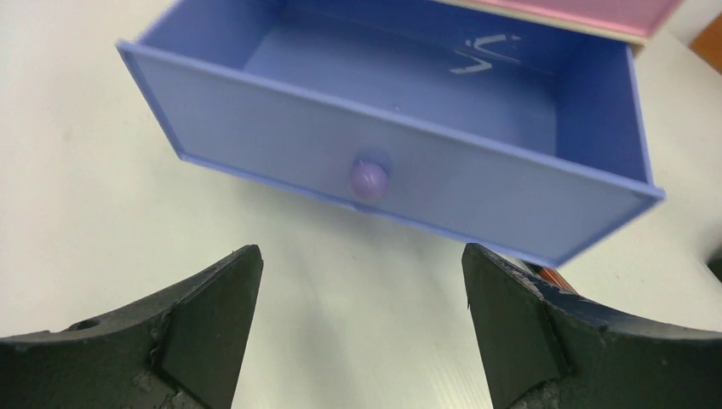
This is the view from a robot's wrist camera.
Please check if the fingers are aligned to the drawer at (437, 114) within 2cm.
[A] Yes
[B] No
B
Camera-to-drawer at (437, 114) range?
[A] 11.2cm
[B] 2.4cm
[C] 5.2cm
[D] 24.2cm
D
